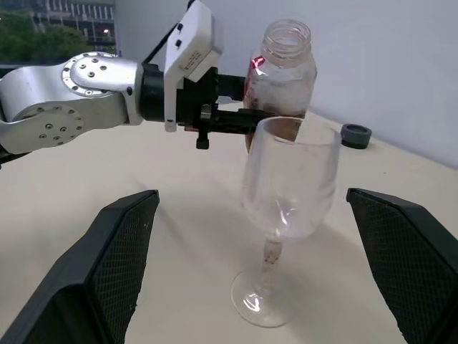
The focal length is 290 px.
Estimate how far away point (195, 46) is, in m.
0.209
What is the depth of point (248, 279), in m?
0.290
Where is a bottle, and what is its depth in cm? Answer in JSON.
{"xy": [280, 79], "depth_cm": 24.4}
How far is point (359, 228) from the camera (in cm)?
9.7
